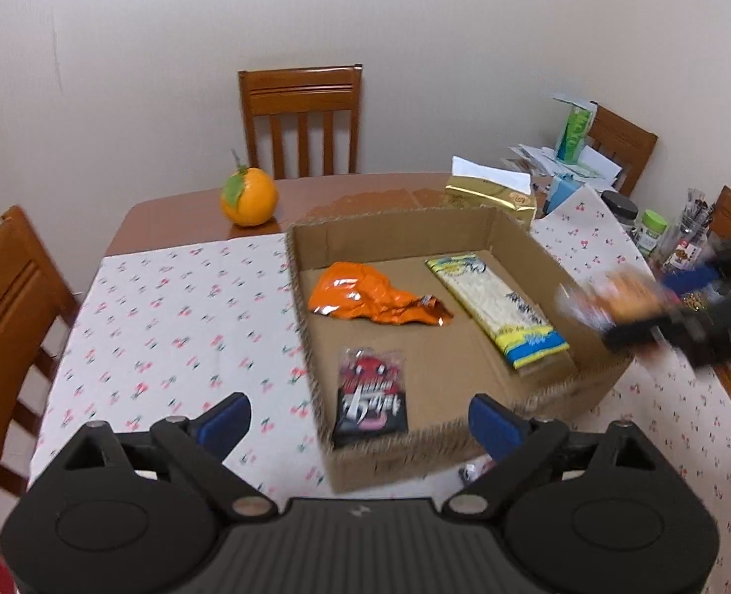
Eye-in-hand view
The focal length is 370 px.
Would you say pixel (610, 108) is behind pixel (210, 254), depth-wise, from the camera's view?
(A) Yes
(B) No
A
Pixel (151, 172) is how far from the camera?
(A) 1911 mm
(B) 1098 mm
B
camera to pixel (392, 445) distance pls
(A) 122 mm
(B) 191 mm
B
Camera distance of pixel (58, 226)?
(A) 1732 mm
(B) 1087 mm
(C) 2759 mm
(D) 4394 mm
B
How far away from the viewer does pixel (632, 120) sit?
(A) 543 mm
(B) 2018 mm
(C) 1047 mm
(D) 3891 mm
C
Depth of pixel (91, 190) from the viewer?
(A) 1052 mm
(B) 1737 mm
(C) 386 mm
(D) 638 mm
A
